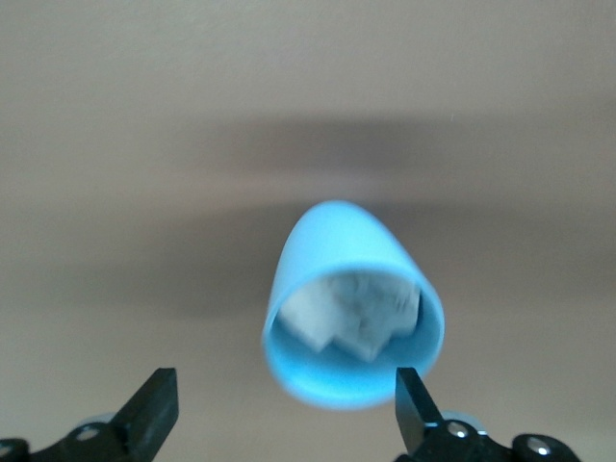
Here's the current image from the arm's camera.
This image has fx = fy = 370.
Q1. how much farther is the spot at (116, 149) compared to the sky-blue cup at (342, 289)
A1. 1.6 in

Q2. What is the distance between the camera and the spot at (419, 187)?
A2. 9.7 in

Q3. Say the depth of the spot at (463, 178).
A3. 9.6 in

